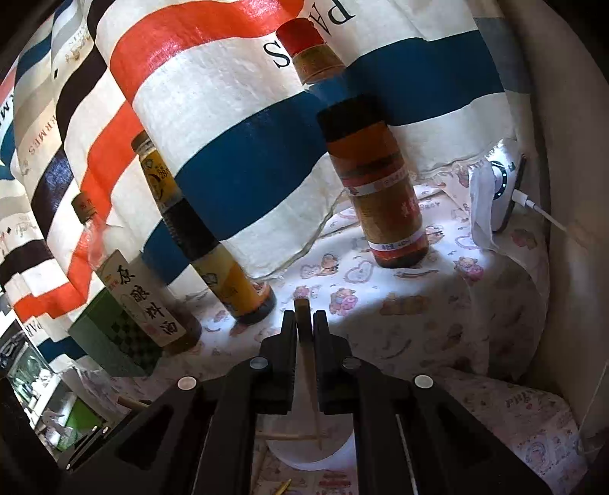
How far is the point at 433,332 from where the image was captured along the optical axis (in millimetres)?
207

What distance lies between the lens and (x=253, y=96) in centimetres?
13.8

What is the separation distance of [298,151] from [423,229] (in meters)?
0.138

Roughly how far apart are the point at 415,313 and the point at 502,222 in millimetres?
127

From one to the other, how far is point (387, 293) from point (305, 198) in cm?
10.9

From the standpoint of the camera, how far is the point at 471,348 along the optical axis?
205 mm

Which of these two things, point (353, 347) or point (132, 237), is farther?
point (132, 237)

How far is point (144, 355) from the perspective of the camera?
262mm

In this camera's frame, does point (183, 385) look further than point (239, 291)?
No

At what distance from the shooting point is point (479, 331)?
0.185 metres

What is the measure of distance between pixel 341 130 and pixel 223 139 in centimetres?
9.7

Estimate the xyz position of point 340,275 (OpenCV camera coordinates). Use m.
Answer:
(0.039, 0.021, 0.254)

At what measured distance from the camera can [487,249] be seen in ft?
0.562

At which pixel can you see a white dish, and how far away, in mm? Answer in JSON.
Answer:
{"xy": [305, 453], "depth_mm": 144}

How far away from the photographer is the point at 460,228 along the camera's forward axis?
0.210 meters

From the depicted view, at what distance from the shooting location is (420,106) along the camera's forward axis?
0.133 meters

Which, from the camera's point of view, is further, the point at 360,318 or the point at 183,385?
the point at 360,318

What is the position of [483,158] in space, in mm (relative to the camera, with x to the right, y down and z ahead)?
(163, -89, 151)
